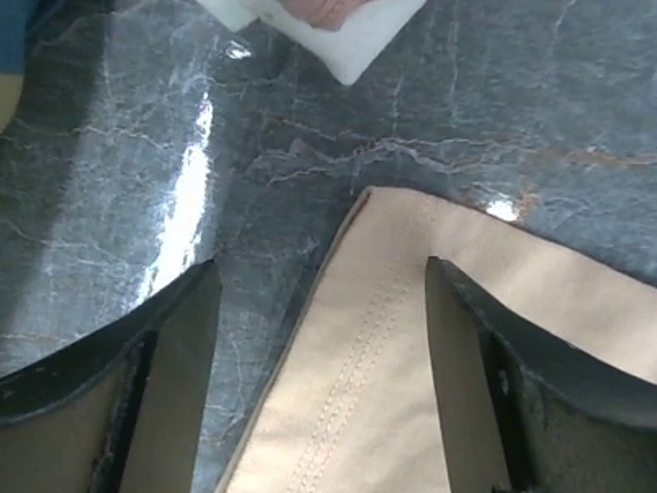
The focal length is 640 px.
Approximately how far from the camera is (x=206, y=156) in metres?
0.15

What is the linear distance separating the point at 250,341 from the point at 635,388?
106 millimetres

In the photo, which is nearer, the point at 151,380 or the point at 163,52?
the point at 151,380

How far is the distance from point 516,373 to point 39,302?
127 mm

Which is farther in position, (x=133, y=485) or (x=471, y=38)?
(x=471, y=38)

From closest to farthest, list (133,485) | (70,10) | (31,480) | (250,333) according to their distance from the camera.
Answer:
(31,480) < (133,485) < (70,10) < (250,333)

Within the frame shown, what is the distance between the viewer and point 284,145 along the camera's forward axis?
0.15 metres

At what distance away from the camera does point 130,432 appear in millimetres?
81

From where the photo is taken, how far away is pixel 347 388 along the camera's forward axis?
0.559ft

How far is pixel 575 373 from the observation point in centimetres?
8.3

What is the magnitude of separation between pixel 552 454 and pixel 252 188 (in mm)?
102

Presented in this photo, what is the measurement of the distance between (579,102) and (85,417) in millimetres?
123

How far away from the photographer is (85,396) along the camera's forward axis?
7.4cm

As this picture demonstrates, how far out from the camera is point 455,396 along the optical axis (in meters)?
0.11

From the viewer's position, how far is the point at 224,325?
0.540ft

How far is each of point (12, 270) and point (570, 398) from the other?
0.14 meters

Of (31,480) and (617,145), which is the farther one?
(617,145)

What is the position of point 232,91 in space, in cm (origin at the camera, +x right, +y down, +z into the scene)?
(-2.2, -3.6, 14.3)

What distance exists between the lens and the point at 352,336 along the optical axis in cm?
16.5

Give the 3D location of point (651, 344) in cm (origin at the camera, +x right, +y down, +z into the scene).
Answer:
(8.2, 2.5, 16.4)

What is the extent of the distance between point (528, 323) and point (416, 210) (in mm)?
55

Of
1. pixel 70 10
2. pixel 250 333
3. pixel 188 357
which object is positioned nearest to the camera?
pixel 188 357

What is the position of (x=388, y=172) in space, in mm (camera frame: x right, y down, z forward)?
(14, -18, 149)
